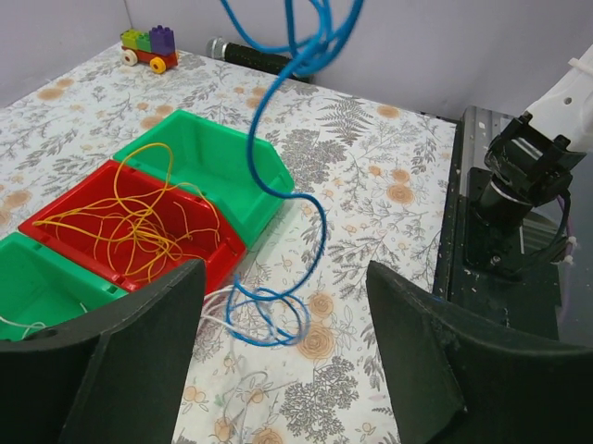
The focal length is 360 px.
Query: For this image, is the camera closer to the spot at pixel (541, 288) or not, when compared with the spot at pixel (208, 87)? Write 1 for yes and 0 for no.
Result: 1
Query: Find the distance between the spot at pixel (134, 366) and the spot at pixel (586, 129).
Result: 443 mm
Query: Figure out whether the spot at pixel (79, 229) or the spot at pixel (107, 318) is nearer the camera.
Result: the spot at pixel (107, 318)
